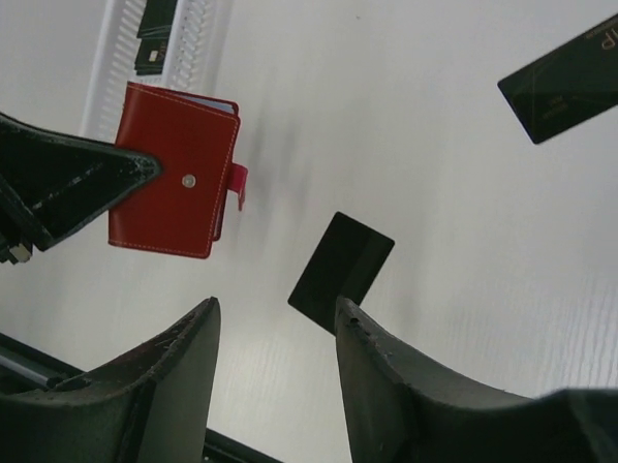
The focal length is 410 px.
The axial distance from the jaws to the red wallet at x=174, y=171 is 132 mm.
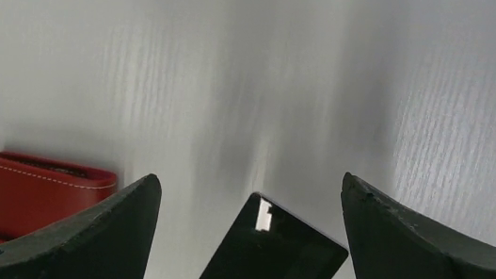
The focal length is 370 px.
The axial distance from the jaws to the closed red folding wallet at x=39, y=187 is 16 mm.
